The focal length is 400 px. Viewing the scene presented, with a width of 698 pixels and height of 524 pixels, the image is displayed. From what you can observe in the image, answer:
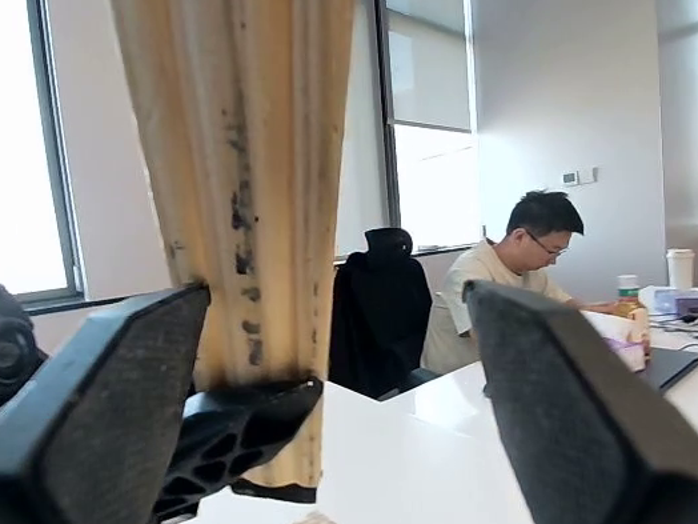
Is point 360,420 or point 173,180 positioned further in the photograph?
point 360,420

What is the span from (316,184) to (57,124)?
5.176 ft

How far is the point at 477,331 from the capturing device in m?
0.092

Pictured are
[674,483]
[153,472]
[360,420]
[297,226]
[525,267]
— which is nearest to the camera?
[674,483]

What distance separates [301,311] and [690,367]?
108.5 centimetres

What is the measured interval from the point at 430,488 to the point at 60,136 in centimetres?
147.8

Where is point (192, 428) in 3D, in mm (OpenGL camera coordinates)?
(-41, -43, -105)

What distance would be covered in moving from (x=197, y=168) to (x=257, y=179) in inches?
0.54

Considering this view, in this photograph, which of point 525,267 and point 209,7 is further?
point 525,267

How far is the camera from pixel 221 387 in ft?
0.386

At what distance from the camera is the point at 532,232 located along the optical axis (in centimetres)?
118.8

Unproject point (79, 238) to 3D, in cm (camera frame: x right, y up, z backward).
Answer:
(-88.9, 7.9, -133.7)

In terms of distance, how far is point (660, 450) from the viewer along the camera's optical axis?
1.96 inches

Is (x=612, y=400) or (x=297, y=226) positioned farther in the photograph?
(x=297, y=226)

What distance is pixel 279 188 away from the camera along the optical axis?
0.318 feet

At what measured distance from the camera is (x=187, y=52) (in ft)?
0.283

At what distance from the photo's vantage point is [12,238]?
50.73 inches

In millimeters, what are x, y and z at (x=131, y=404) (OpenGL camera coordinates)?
(-37, -24, -69)

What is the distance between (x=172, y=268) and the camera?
105 mm

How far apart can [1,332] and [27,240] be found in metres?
1.461

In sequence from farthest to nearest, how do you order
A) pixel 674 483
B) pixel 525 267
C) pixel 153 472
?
pixel 525 267, pixel 153 472, pixel 674 483

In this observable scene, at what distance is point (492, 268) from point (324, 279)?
1205 millimetres

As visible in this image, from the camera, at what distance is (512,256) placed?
4.046 feet
